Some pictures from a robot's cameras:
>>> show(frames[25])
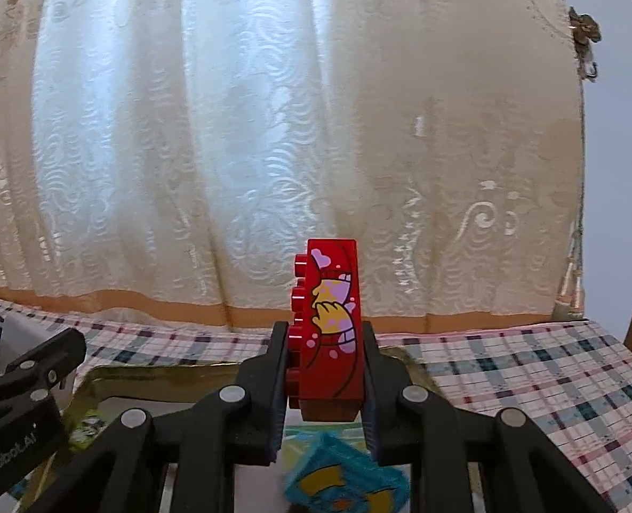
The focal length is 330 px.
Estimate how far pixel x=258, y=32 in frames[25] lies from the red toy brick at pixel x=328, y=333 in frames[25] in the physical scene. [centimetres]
About 31.3 cm.
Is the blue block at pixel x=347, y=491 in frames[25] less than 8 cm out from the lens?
No.
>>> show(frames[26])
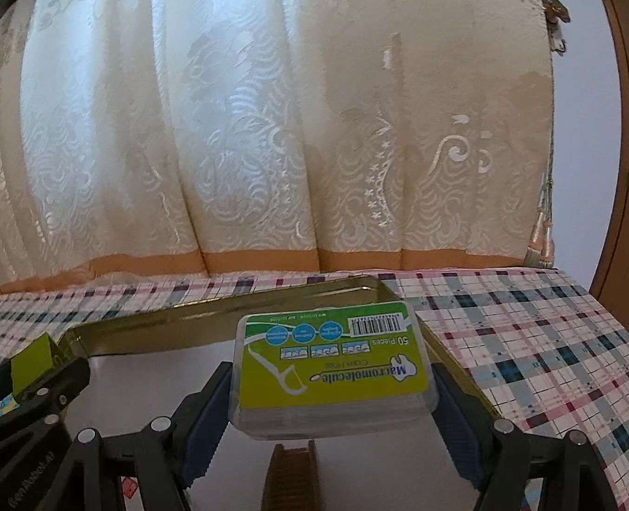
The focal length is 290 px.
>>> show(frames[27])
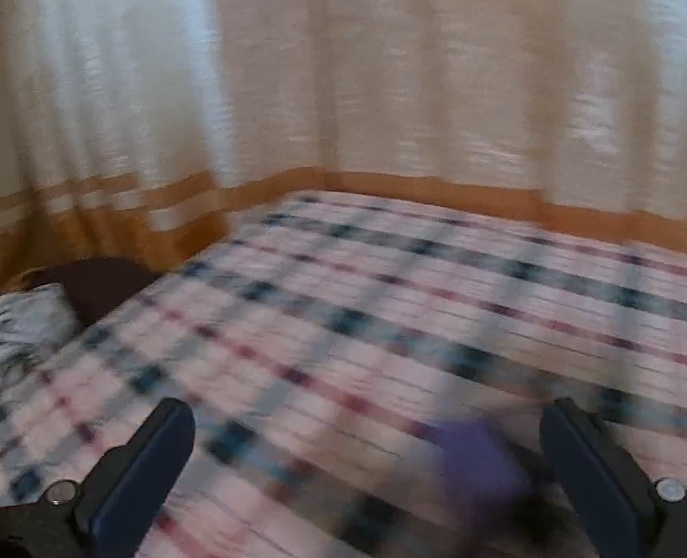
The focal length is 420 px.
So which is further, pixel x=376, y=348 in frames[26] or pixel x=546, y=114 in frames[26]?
Pixel x=546, y=114 in frames[26].
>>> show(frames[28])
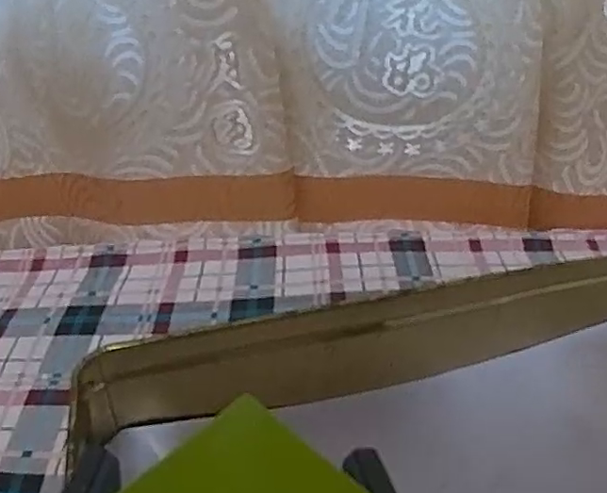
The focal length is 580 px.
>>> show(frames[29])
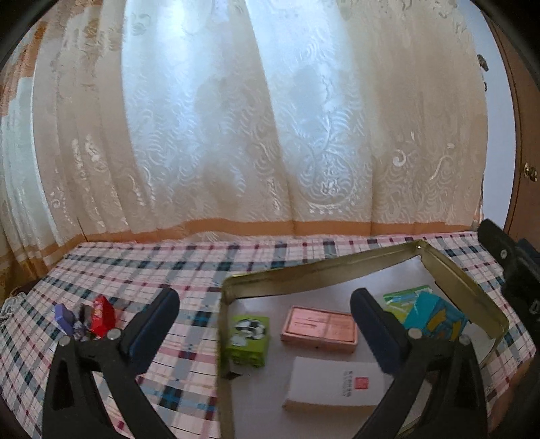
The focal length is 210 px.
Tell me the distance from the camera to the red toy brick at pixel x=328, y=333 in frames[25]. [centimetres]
About 10.1 cm.
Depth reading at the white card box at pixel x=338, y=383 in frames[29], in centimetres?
About 11.7 cm.
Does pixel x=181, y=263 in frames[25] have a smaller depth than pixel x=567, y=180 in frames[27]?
No.
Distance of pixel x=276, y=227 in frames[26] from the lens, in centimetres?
About 32.8 cm.
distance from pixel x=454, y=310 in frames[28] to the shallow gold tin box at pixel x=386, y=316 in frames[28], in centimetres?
About 3.0 cm.
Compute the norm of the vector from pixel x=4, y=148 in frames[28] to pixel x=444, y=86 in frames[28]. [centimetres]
About 26.6 cm.
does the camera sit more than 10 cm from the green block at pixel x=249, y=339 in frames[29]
Yes.
